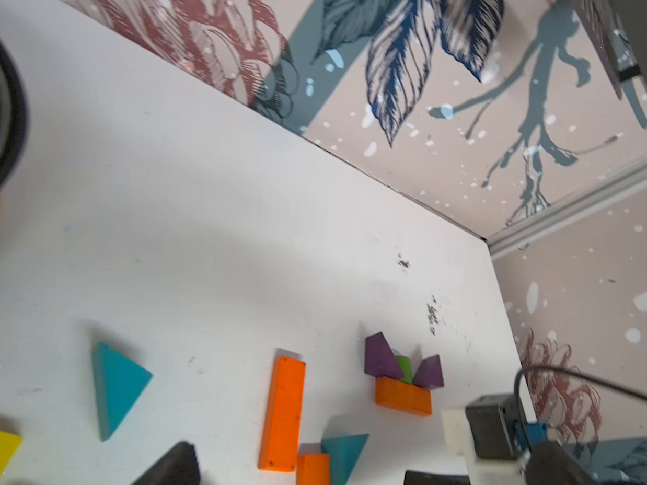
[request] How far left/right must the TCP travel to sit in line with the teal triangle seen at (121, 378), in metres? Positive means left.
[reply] +0.158
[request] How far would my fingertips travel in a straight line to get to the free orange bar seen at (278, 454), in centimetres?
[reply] 23.9
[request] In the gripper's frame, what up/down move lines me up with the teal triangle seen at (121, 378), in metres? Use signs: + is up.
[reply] -0.083
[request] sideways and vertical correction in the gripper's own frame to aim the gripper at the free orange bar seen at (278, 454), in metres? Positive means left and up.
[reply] +0.070, -0.185
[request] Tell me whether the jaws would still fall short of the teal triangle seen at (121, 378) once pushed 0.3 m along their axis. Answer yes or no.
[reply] No.
